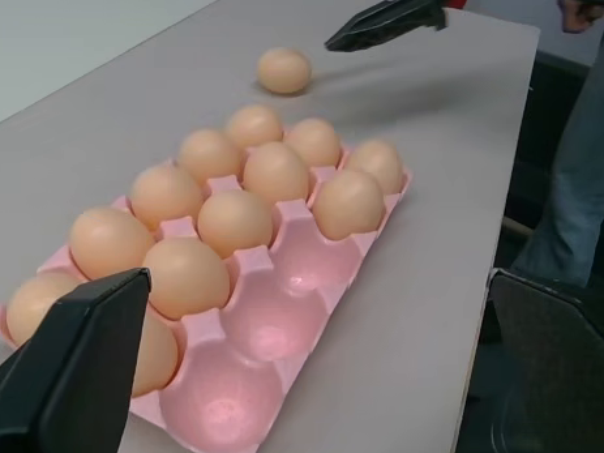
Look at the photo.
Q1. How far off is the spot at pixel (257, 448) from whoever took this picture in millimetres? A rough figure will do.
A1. About 186 mm.

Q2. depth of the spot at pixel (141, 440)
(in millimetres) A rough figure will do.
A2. About 200 mm.

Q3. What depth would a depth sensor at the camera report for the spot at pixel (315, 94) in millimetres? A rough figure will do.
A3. About 453 mm.

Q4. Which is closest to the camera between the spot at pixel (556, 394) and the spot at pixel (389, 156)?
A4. The spot at pixel (556, 394).

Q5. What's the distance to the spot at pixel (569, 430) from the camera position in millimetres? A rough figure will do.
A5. About 80 mm.

